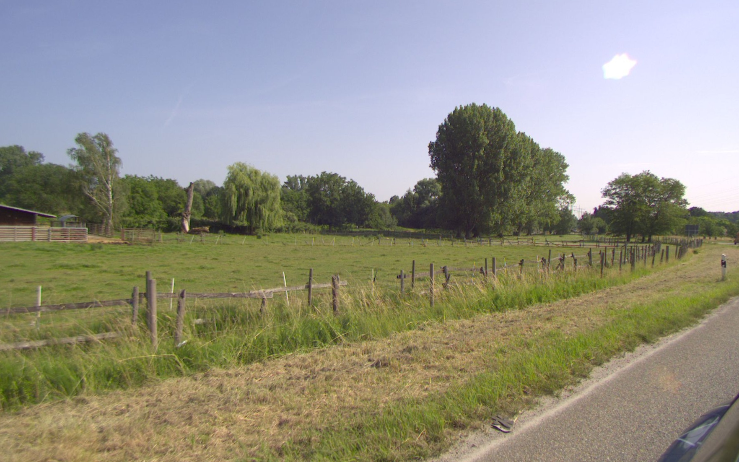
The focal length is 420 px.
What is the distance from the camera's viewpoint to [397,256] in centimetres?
4486

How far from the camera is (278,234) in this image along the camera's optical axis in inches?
3073

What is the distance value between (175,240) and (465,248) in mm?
41909

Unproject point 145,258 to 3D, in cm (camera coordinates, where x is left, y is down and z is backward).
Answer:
(1879, 223, -3429)

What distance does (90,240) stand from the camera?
1795 inches

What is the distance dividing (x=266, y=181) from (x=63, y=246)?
4040 centimetres

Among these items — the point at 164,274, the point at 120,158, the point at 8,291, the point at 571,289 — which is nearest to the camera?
the point at 571,289

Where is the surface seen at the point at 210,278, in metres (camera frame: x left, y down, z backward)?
(9.13, 2.59, -23.51)

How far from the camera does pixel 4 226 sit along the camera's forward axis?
39.6m

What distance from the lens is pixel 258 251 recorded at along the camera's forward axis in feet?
149

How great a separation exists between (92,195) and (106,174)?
4386mm

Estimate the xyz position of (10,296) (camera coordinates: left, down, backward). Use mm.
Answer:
(13892, 2446, -15644)

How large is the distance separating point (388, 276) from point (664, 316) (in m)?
18.0

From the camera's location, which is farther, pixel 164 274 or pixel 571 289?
pixel 164 274

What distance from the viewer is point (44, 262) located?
27.9 metres

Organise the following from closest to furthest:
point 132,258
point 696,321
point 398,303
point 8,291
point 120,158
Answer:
point 696,321, point 398,303, point 8,291, point 132,258, point 120,158

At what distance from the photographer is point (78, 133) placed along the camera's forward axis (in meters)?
56.4

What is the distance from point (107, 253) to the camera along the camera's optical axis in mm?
36530

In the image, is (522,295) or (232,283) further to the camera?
(232,283)

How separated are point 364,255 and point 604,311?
36559 millimetres

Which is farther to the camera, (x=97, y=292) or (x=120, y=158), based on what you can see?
(x=120, y=158)

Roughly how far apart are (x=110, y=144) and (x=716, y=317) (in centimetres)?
6760

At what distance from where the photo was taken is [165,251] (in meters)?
40.9
